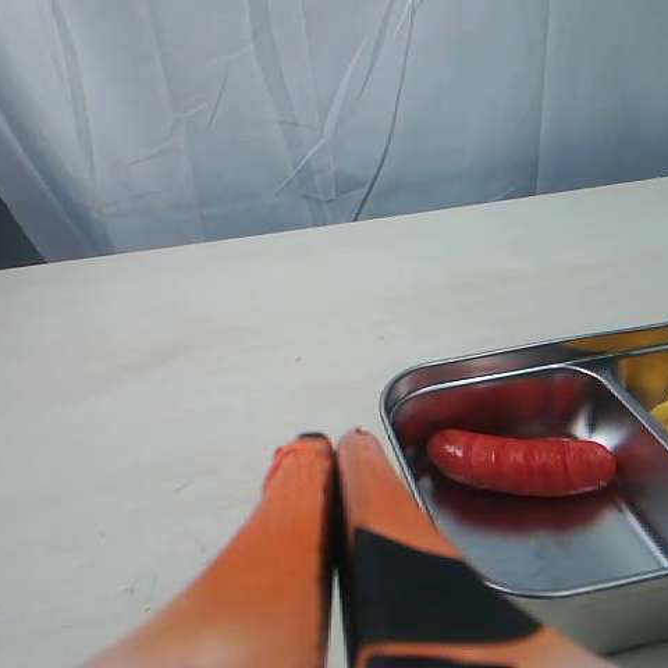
Q1. Does the sausage at [530, 466] measure less than 4.1 centimeters from side to side?
A1. Yes.

Q2. Need the sausage at [530, 466]'s length.
A2. 9.2 centimeters.

Q3. Tell me the distance between the camera and the sausage at [530, 466].
A3. 34.8 centimeters.

